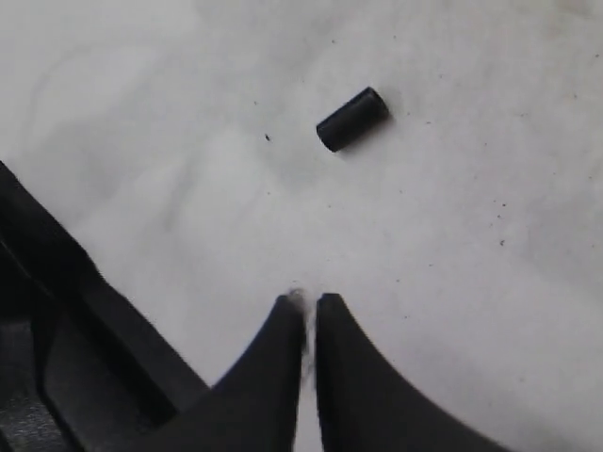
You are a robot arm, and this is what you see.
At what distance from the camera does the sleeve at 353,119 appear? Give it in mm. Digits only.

211

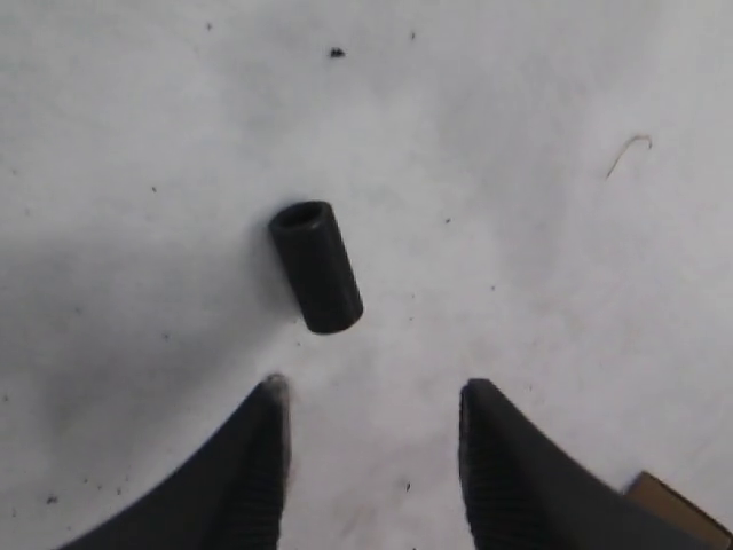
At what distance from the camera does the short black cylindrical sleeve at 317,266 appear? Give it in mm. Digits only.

146

